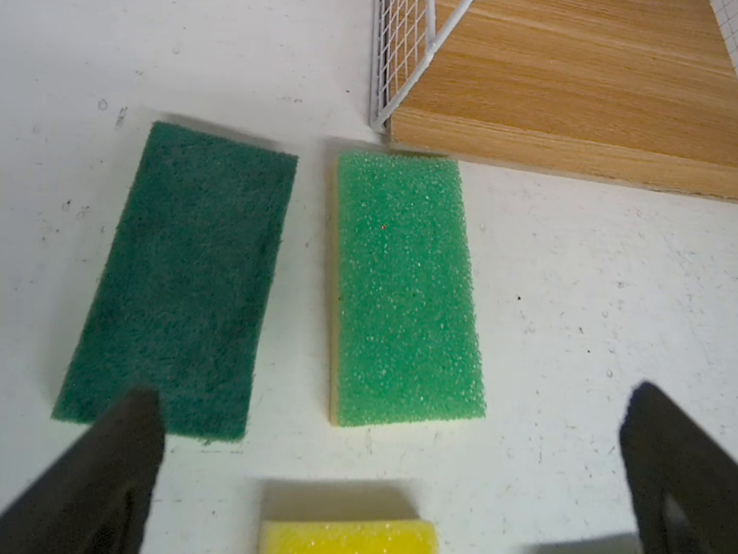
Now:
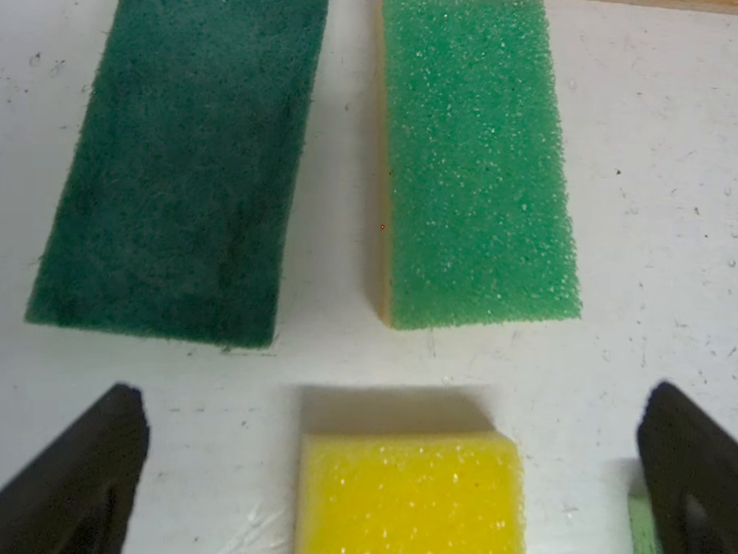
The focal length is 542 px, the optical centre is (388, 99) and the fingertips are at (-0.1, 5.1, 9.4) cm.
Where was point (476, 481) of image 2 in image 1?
out of view
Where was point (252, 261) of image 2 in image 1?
[231, 369]
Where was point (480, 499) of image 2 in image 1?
out of view
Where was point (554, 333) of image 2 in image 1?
[467, 433]
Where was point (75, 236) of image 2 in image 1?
[96, 348]
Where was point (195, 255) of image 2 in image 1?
[188, 363]
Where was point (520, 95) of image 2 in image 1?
[440, 236]
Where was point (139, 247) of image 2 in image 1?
[144, 357]
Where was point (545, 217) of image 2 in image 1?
[458, 334]
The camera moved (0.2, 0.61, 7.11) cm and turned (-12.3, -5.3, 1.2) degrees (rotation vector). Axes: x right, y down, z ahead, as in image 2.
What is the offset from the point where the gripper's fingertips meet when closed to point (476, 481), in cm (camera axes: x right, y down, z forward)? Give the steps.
Same point in image 1: out of view, so can't triangulate
Depth: about 16.6 cm
Right of the camera: about 2.7 cm
Down from the camera: about 11.0 cm
From the fingertips = (right, down, depth) - fingertips = (2.7, 11.0, 16.6) - (-0.1, 5.1, 9.4) = (2.8, 5.9, 7.2) cm
If I closed now, would that point be between the fingertips? no
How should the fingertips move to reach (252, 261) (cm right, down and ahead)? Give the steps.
Same point in image 1: (231, 369)
Lens distortion: small
Without the rotation = (231, 369) rotated by (12.3, 5.3, -1.2) degrees = (298, 234)
Shift in x = 298 - 252 = 46 px
Pixels from centre = 298 - 388 = -90 px
Depth = (focal length * move right - pixels from centre * move ahead) / shift = (542 * 0.2 - (-90) * 7.11) / 46 = (108.4 - (-639.9)) / 46 = 748.3 / 46 = 16.3 cm
Right of the camera: about -4.1 cm
Down from the camera: about 4.6 cm
From the fingertips = (right, down, depth) - fingertips = (-4.1, 4.6, 16.3) - (-0.1, 5.1, 9.4) = (-4.0, -0.5, 6.9) cm
If I closed now, would that point be between the fingertips? no
